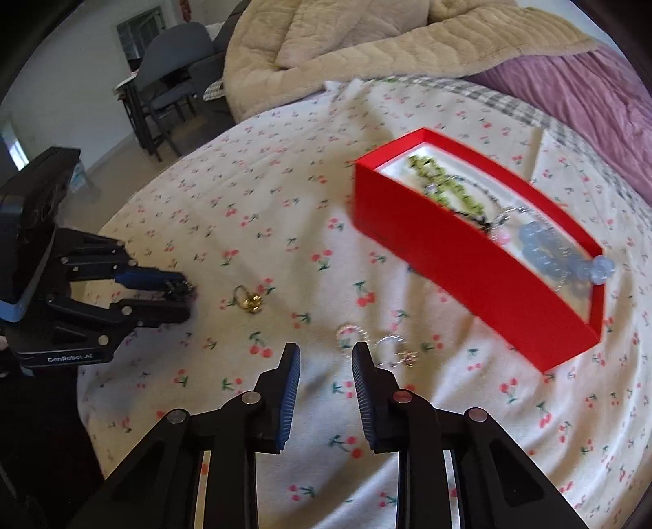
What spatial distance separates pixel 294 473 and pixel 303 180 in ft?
0.78

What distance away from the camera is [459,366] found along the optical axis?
0.408 ft

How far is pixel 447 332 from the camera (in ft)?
0.45

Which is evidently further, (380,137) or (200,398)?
(380,137)

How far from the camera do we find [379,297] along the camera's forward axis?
0.16 meters

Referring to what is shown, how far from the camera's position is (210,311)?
165 mm

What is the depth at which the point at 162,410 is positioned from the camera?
0.12m

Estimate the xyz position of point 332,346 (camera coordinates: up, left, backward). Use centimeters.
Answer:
(-3.5, -0.3, -14.4)

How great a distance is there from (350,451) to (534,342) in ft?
0.41

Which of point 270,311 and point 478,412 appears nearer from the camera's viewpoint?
point 478,412

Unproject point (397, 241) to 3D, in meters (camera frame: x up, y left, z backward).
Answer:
(0.029, -0.046, -0.158)

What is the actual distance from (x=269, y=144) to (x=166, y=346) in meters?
0.31

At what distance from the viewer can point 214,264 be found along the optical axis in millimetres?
187

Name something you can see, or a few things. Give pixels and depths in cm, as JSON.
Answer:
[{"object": "red box", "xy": [468, 260], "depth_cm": 12.1}]

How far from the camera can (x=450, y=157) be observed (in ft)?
0.54

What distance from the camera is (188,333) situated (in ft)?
0.52

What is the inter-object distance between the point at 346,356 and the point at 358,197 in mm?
101

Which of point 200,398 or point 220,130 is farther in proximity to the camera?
point 220,130
